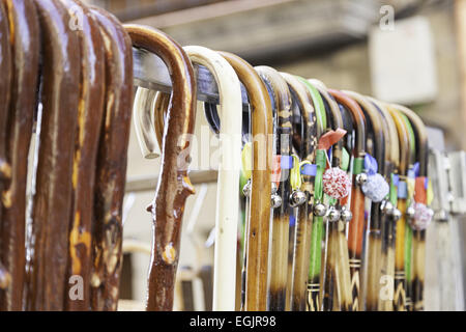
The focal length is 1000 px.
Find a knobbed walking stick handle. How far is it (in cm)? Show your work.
Pixel: (171, 166)
Opposite edges: (167, 309), (171, 39)
Size in the image = √((171 − 167)² + (309 − 39)²) = 270 px
Real size ≈ 24.9 cm
Distance from the camera = focal length × real size ÷ size in the image = 1000 × 24.9 ÷ 270 = 92.2 cm
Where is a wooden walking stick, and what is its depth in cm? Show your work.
Pixel: (112, 163)
Opposite edges: (104, 308), (116, 20)
Size in the image = √((116 − 104)² + (308 − 20)²) = 288 px
Real size ≈ 25.3 cm
Distance from the camera = focal length × real size ÷ size in the image = 1000 × 25.3 ÷ 288 = 87.8 cm
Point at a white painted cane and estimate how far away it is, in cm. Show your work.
Pixel: (226, 174)
Opposite edges: (217, 54), (228, 309)
Size in the image = √((228 − 217)² + (309 − 54)²) = 255 px
Real size ≈ 25.3 cm
Distance from the camera = focal length × real size ÷ size in the image = 1000 × 25.3 ÷ 255 = 99.2 cm
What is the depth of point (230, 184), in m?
0.99
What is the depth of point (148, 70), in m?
0.99
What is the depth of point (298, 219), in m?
1.11
